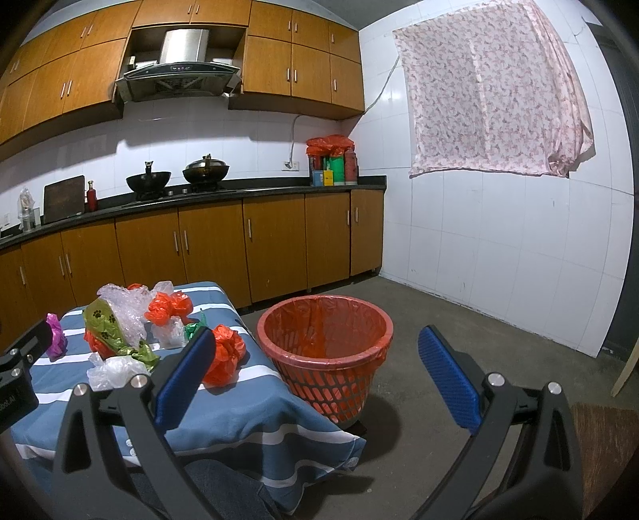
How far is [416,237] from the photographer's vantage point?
1725 mm

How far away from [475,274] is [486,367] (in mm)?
678

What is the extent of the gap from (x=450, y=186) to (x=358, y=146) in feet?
3.230

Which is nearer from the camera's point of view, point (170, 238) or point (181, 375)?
point (181, 375)

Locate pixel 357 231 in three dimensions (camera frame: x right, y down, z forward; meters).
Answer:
(0.297, -0.225, 1.833)

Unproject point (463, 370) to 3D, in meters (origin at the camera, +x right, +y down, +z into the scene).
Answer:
(0.057, 0.042, 0.076)

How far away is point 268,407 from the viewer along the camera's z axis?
0.285 metres

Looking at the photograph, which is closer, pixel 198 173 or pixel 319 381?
pixel 319 381

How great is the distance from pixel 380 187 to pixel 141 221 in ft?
5.567

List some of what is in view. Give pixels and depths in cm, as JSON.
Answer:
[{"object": "red bin", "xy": [324, 352], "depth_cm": 62.6}]

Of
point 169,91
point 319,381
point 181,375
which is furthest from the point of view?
point 169,91

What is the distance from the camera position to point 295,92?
1499 mm

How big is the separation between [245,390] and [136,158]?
183.1 centimetres

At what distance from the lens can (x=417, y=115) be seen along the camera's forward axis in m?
1.502

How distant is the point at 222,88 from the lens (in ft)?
4.578

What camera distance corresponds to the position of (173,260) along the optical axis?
1.177m

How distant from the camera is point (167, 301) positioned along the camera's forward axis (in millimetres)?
400

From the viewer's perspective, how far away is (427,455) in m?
0.523
